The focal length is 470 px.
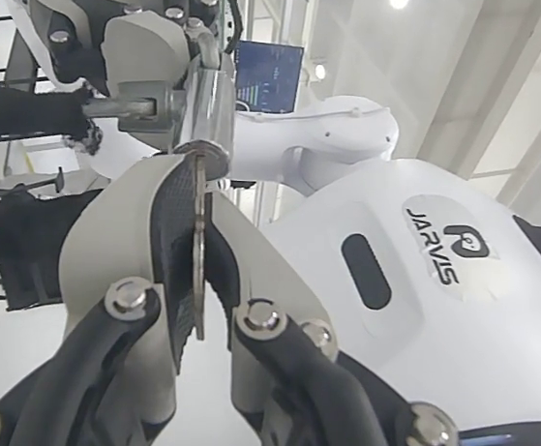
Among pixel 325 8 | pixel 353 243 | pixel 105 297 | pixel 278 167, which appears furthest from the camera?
pixel 325 8

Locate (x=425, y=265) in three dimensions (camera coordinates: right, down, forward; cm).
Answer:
(11.4, 3.1, 36.8)

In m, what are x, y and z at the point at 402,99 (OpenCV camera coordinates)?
(1.267, -1.201, 4.628)

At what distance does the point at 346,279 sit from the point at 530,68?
4432mm

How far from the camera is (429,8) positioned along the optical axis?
4.082m

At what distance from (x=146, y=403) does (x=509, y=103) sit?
4.881m

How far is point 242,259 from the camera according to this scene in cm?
10.7

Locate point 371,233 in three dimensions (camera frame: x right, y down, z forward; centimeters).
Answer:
(8.2, 0.8, 40.2)

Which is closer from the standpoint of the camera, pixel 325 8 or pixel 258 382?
pixel 258 382

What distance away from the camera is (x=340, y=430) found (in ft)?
0.232

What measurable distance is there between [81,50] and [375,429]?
7.28 inches

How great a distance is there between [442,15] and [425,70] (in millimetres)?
478

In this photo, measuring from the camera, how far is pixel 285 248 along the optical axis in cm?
43.6

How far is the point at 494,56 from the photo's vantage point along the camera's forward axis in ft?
13.882

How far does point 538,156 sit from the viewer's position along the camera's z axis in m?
4.763

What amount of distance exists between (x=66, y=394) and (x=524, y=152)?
17.957 ft

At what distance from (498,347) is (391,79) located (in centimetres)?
462.3

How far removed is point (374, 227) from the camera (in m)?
0.401

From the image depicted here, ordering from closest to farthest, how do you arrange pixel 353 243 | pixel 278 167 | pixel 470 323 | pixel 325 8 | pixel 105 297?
pixel 105 297 → pixel 470 323 → pixel 353 243 → pixel 278 167 → pixel 325 8

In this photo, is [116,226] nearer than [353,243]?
Yes

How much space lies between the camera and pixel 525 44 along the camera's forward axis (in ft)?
13.496

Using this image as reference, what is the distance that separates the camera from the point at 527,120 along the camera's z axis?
178.16 inches
